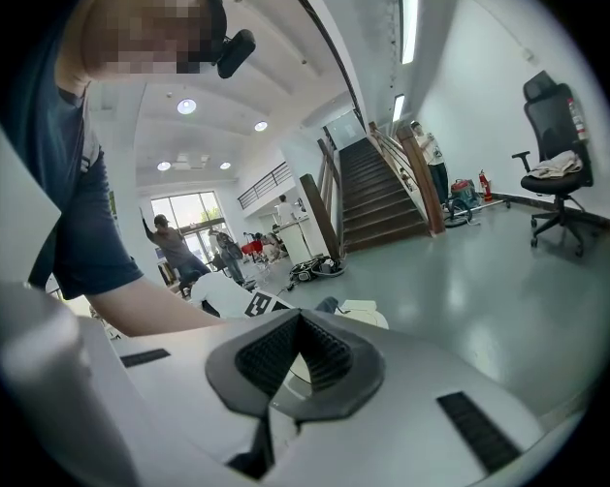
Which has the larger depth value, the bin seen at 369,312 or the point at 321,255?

the point at 321,255

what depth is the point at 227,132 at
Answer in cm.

482.0 cm

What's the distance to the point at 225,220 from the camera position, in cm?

752.5 cm

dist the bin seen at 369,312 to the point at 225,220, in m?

8.615 m

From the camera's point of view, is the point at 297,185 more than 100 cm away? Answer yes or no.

yes

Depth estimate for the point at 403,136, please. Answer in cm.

122.1 cm

